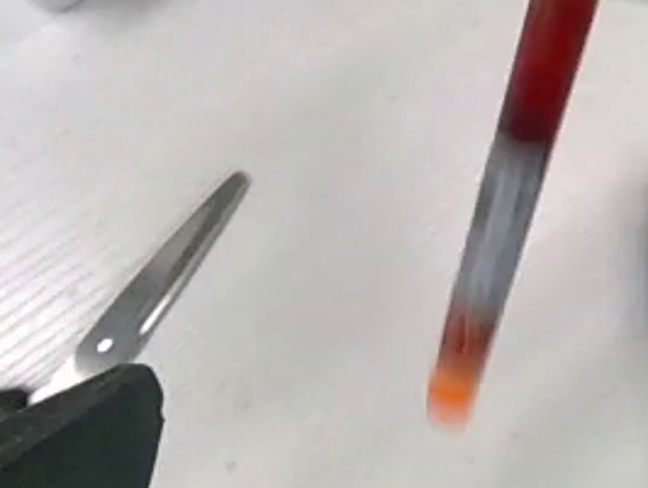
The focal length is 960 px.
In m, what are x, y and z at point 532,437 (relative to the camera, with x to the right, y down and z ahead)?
(0.070, 0.065, 0.313)

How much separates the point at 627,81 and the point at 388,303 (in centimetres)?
12.6

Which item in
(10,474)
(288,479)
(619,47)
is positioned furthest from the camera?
(619,47)

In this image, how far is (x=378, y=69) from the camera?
0.344 m

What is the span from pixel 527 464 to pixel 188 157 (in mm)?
153

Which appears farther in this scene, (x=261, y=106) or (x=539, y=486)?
(x=261, y=106)

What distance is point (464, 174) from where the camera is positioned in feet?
1.101

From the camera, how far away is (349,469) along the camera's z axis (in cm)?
30.8

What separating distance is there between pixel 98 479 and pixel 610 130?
260mm

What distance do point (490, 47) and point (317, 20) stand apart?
0.063 meters

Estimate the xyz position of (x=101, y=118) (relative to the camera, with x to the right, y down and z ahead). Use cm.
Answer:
(-7.3, -4.1, 33.3)

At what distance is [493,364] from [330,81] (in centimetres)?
11.4

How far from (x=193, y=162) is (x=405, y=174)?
0.072 m

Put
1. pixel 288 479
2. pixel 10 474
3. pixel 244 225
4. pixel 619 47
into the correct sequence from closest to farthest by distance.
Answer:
pixel 10 474 < pixel 288 479 < pixel 244 225 < pixel 619 47

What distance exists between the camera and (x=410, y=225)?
0.330 metres

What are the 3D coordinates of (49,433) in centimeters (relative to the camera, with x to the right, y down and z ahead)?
(-3.3, 2.3, 12.0)

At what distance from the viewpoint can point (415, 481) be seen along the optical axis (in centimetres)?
30.8

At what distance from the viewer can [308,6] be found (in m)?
0.348

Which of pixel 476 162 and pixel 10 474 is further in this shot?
pixel 476 162

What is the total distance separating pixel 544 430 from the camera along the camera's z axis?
0.314 metres

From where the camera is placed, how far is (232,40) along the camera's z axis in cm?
34.3

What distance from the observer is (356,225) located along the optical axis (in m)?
0.329

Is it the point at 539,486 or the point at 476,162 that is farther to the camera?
the point at 476,162
